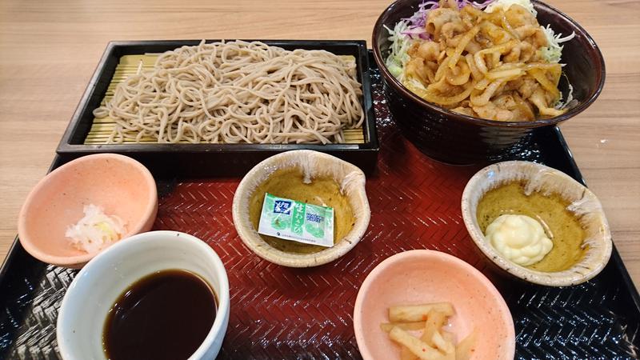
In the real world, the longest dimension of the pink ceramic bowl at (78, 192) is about 98 millimeters.
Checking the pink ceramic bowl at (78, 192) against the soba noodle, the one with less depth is the pink ceramic bowl.
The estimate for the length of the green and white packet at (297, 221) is 49 millimeters.
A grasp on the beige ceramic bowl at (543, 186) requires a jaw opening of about 99 millimeters.
